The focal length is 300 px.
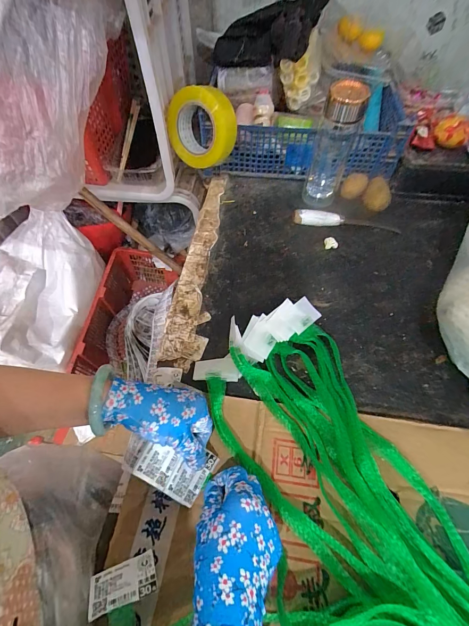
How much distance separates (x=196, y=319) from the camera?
1.546 feet

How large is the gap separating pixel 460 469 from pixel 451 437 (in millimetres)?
35

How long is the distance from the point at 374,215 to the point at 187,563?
0.596m

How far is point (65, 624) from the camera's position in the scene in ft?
0.827

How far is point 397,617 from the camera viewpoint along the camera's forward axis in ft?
0.869

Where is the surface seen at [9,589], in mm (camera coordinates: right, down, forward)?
(-144, 177, 193)

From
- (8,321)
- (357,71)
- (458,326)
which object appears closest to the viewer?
(458,326)

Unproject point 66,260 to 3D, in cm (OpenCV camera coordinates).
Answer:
(-41.3, -13.0, 73.7)

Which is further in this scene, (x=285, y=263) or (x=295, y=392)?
(x=285, y=263)

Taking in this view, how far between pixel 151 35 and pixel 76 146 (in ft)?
0.877

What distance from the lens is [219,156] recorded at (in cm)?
55.0

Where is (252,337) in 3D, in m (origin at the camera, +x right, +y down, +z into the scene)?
(0.025, 0.035, 0.427)

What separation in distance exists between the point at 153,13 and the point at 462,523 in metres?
0.806

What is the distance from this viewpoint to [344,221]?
548mm

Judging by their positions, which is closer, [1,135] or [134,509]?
[134,509]

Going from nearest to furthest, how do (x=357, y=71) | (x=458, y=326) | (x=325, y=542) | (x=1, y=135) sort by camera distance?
(x=325, y=542), (x=458, y=326), (x=1, y=135), (x=357, y=71)

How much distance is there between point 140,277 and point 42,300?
0.286 metres

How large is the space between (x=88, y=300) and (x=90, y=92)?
0.455 m

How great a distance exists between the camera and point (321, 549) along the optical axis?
0.306 m

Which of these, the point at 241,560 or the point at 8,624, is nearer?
the point at 8,624

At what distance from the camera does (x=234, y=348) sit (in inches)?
16.18

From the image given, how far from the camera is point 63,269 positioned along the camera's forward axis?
0.735 metres

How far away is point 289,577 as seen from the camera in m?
0.305
